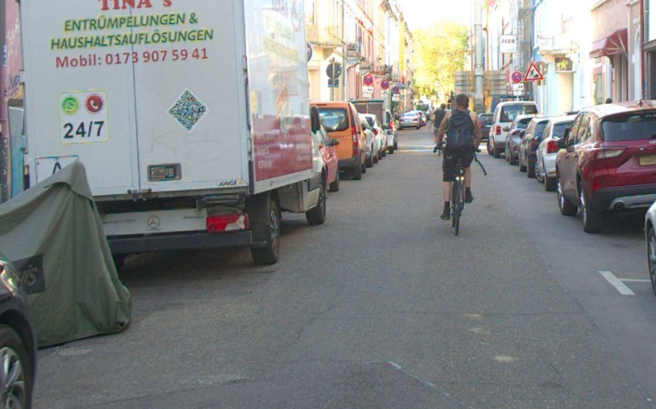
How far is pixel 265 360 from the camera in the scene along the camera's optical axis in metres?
7.41

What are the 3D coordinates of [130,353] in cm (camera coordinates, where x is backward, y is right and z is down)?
(-799, -132, 95)

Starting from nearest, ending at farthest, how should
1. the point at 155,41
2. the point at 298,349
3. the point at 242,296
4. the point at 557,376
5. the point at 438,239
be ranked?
the point at 557,376 → the point at 298,349 → the point at 242,296 → the point at 155,41 → the point at 438,239

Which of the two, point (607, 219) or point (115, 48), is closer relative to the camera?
point (115, 48)

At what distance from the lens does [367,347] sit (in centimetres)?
760

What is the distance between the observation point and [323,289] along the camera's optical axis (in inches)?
407

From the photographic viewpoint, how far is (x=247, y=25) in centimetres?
1094

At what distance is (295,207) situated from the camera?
1555cm

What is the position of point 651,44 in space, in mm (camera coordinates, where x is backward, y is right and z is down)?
(-29859, 8732, -4095)

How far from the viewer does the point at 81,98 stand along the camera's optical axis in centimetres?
1110

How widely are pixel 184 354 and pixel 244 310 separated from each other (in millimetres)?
1745

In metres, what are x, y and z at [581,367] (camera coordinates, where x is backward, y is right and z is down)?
(-6.89, 1.55, 0.96)

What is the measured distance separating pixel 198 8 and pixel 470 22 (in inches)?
2287

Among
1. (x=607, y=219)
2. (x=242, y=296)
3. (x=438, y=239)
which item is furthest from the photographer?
(x=607, y=219)

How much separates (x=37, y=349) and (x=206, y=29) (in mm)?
5793

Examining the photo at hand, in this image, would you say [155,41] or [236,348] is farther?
[155,41]

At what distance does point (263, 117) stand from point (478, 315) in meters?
3.63

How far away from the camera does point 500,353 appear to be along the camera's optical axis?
24.0ft

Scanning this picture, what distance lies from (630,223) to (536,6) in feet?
178

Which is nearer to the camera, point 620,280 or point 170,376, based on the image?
point 170,376

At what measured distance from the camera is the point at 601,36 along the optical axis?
40.6m

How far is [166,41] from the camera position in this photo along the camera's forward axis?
10.9 metres

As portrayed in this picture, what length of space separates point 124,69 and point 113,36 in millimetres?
320
